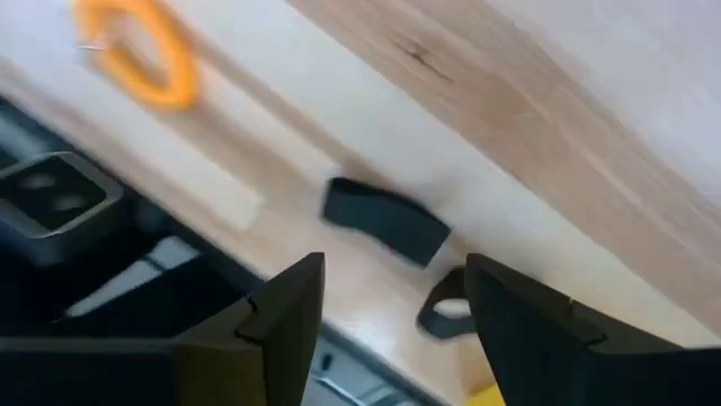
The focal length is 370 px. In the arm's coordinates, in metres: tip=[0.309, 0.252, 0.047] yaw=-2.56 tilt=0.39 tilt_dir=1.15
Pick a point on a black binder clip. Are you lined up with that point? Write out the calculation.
Black binder clip: pixel (384, 220)
Going straight down, the gripper lands at: (429, 182)
Offset right in the image ≈ -0.016 m
Offset up in the image ≈ -0.017 m
Image right, in the arm's axes = (cos(yaw), sin(yaw)) = (cos(-2.56), sin(-2.56)) = (-0.836, -0.549)
Image up, in the arm's axes = (-sin(yaw), cos(yaw)) = (0.549, -0.836)
Move = offset right × image right + offset up × image up = -0.016 × (-0.836, -0.549) + (-0.017) × (0.549, -0.836) = (0.004, 0.023) m
New position = tip + move = (0.309, 0.252) + (0.004, 0.023) = (0.313, 0.275) m
Distance to move = √(0.004² + 0.023²) = 0.023 m
Lined up (within 0.02 m)? 0.023 ≥ 0.02, so no
